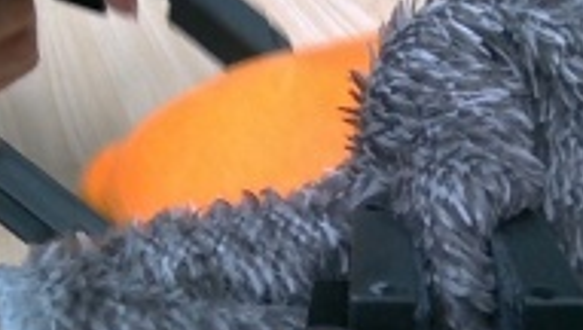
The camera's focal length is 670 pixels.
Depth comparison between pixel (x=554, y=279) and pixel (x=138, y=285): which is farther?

pixel (x=138, y=285)

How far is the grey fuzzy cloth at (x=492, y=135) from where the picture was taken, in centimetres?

approx. 8.7 cm

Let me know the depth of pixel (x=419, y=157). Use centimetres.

approx. 9.0 cm

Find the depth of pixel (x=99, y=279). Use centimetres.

approx. 9.6 cm

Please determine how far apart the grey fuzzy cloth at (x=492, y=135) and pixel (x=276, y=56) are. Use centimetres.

approx. 8.9 cm

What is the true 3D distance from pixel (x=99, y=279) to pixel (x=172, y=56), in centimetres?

approx. 25.4 cm

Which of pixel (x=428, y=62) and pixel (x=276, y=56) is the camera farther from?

pixel (x=276, y=56)

